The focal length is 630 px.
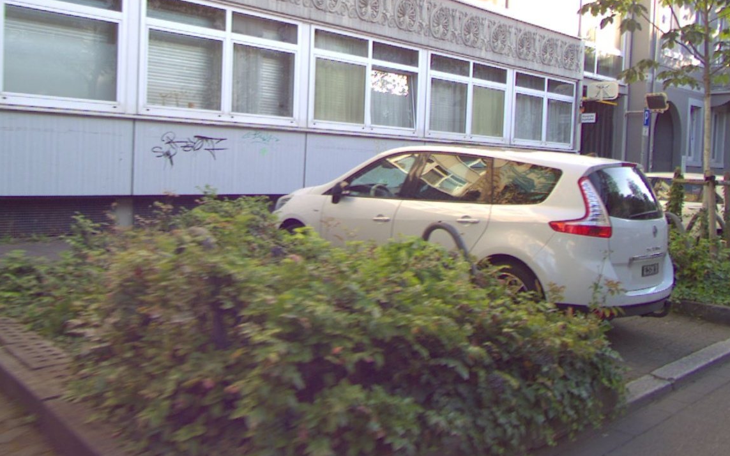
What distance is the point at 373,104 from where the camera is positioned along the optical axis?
42.3ft

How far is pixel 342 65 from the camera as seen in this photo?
40.1 ft

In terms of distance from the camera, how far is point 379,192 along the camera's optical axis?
7.14m

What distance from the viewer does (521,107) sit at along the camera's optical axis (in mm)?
16846

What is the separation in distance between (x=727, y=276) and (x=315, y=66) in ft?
22.7

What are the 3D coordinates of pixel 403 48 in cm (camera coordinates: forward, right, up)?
(1343, 79, 365)

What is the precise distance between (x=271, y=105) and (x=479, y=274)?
609cm

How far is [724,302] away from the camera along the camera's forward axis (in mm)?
7155

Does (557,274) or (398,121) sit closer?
(557,274)

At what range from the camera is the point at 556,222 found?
5.57 metres

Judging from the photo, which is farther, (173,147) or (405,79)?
(405,79)

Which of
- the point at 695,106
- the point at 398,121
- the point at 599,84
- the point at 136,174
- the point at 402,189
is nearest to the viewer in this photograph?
the point at 402,189

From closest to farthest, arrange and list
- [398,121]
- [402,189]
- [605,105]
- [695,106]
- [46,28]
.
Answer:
[402,189]
[46,28]
[398,121]
[605,105]
[695,106]

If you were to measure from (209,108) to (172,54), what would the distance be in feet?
3.32

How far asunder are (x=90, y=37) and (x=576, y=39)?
44.9 ft

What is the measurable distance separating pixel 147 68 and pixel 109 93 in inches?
27.7

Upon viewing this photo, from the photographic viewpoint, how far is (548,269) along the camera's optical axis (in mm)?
5585

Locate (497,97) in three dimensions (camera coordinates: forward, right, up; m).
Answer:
(15.99, 3.17, 3.09)

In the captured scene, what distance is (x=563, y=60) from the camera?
1770 cm

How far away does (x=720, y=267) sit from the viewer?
7.74 metres

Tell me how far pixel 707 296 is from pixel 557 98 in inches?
465

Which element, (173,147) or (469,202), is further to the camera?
(173,147)

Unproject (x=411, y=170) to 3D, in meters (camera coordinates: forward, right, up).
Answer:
(6.57, 0.46, 0.57)
